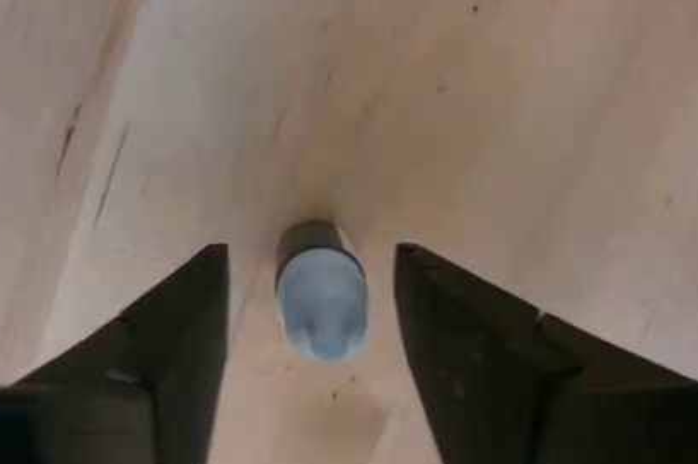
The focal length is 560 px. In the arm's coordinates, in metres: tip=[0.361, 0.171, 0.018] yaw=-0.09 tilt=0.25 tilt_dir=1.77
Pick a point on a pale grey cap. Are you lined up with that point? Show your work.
Pale grey cap: pixel (321, 294)
Where the gripper would land: (323, 277)
Error right in the image ≈ -0.001 m
Error up in the image ≈ 0.000 m
Image right, in the arm's axes = (cos(yaw), sin(yaw)) = (cos(-0.09), sin(-0.09)) = (0.996, -0.090)
Image up, in the arm's axes = (-sin(yaw), cos(yaw)) = (0.090, 0.996)
Move = error right * image right + error up * image up = -0.001 * (0.996, -0.090) + 0.000 * (0.090, 0.996) = (-0.001, 0.000) m
Target = tip + move = (0.361, 0.171) + (-0.001, 0.000) = (0.360, 0.171) m
Length of the move = sqrt((-0.001)^2 + 0.000^2) = 0.001 m
Lined up (within 0.02 m)? 0.001 < 0.02, so yes
